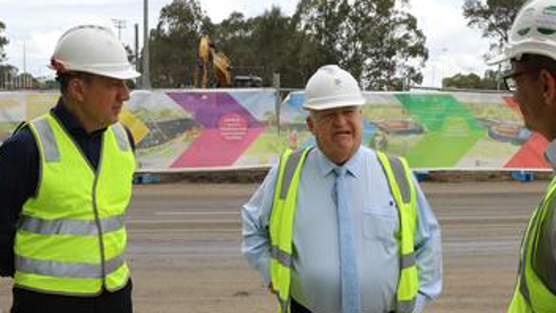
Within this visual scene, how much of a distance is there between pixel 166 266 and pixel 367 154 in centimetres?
557

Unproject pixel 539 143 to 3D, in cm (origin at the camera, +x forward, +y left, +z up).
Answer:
(1754, -585, 30)

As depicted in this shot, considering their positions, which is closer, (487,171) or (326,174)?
(326,174)

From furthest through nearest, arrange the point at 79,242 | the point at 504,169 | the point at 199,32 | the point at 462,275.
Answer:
the point at 199,32 > the point at 504,169 > the point at 462,275 > the point at 79,242

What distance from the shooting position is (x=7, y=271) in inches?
141

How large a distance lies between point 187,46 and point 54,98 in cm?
4967

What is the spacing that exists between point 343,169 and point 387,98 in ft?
44.9

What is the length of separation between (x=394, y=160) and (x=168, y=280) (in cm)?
492

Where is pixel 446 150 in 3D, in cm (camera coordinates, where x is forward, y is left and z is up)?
(1744, -375, 12)

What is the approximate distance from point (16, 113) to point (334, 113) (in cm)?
1406

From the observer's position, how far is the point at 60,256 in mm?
3428

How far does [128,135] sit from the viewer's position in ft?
13.3

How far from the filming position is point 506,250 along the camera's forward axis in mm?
9759

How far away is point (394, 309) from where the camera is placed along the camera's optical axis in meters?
3.51

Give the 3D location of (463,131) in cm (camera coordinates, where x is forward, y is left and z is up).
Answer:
(1741, -413, 55)

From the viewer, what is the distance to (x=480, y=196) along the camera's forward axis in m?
15.3

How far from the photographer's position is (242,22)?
224ft

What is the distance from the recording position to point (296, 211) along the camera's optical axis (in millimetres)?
3596

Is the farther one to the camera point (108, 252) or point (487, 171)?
point (487, 171)

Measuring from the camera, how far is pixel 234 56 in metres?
65.4

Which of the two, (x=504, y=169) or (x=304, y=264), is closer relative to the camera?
(x=304, y=264)

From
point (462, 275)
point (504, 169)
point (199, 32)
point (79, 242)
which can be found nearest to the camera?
point (79, 242)

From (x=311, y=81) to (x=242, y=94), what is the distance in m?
13.2
